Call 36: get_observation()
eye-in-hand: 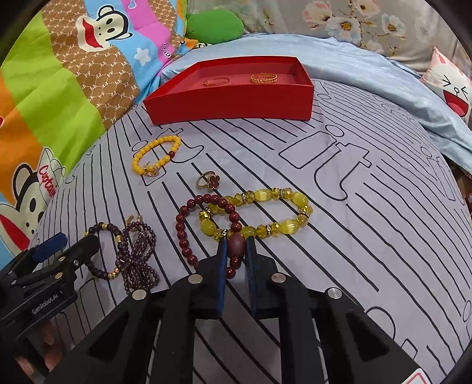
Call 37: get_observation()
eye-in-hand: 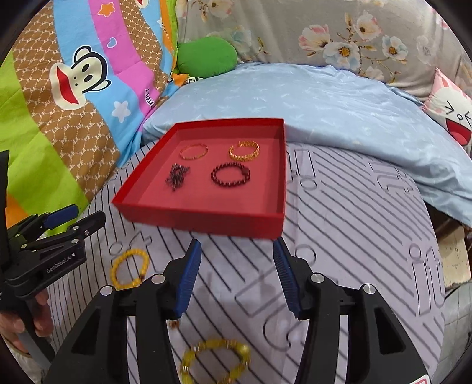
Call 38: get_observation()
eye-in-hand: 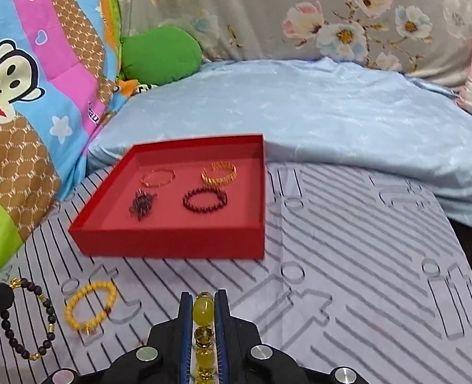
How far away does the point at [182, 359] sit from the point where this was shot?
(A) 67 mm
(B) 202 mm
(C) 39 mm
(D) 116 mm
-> A
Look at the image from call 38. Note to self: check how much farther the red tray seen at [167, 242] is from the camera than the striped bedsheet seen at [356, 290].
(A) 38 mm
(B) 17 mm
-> A
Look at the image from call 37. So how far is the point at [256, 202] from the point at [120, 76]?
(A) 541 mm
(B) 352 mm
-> A
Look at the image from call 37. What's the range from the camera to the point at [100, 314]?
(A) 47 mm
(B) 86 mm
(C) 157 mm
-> A
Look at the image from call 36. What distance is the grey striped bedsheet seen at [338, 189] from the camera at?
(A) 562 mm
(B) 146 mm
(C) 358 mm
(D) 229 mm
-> B
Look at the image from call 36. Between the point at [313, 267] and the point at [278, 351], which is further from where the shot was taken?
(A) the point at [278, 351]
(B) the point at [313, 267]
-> B
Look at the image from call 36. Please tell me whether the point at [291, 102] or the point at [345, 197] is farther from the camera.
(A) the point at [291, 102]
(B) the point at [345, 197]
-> A
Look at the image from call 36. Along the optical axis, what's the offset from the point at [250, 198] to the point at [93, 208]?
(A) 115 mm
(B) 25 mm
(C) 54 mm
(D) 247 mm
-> B
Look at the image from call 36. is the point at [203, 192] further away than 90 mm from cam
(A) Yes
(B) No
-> A
